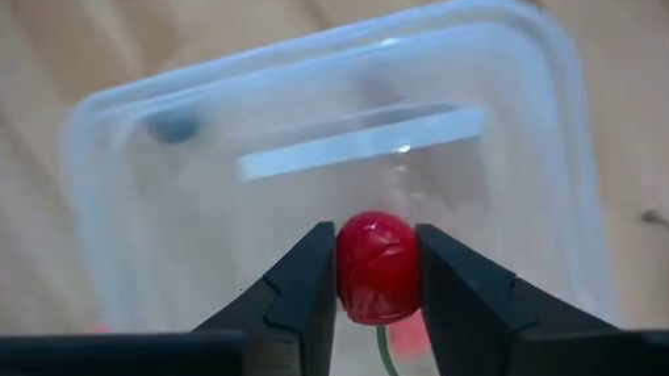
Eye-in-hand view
- From the camera, how far is the spot at pixel (133, 257) in millimetres? Use a full sentence.
- From the viewpoint of this photo, the spot at pixel (133, 257) is 248 mm away.
- The spot at pixel (192, 162) is it farther from camera than the spot at pixel (440, 200)?
- yes
- Could you estimate how far the spot at pixel (161, 163) is from the camera in millimetres? Use a full sentence.
- In camera coordinates, the spot at pixel (161, 163) has a depth of 230 mm.
- Where along the depth axis is the spot at pixel (626, 7), counting from the camera in millimetres? Use a full sentence.
- The z-distance from the camera to the spot at pixel (626, 7) is 151 mm.
- Is the spot at pixel (401, 346) further away from the camera than the spot at pixel (383, 230)?
- yes
- What's the 3D distance the spot at pixel (383, 230) to the spot at pixel (401, 346) in millimetres? Use a full sentence.
- The distance separating the spot at pixel (383, 230) and the spot at pixel (401, 346) is roughly 131 mm.
